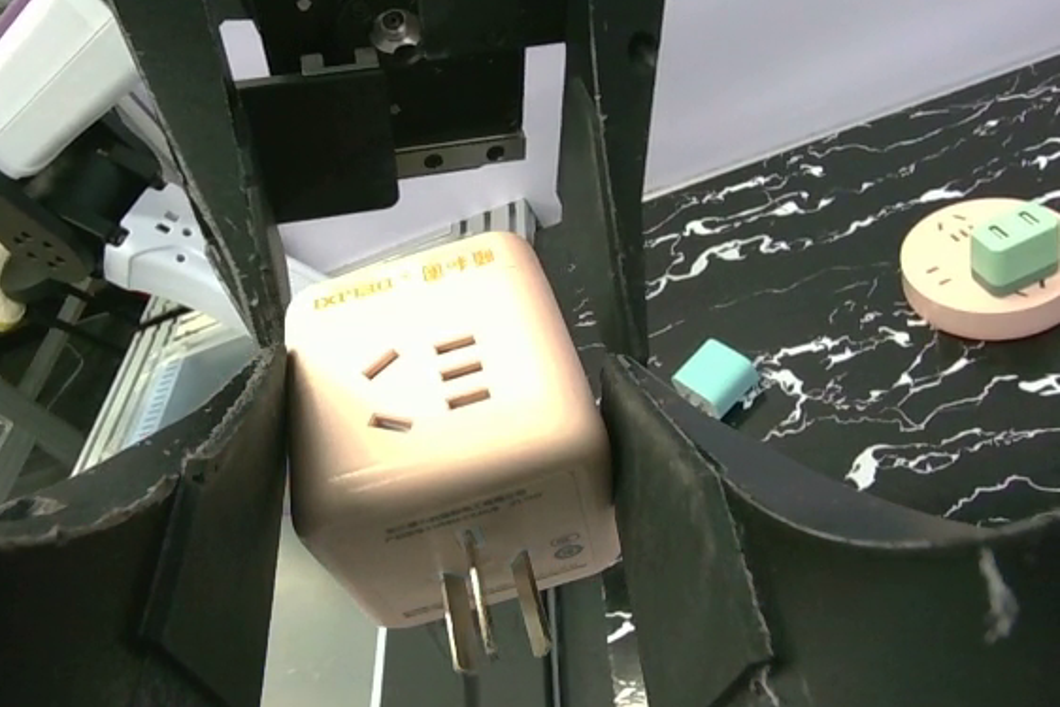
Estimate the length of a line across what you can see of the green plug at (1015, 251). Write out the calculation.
Real size ≈ 5.1 cm
Edge pixels: (1015, 208), (1015, 291)
Size in the image = 291 - 208 = 83 px
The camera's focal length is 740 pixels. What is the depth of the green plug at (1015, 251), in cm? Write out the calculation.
Distance = focal length · real size / size in the image = 740 · 5.1 / 83 = 45.5 cm
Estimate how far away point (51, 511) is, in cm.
7.4
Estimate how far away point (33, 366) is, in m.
2.624
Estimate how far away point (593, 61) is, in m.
0.176
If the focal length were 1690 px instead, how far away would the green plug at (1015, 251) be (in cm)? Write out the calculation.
Distance = focal length · real size / size in the image = 1690 · 5.1 / 83 = 103.8 cm
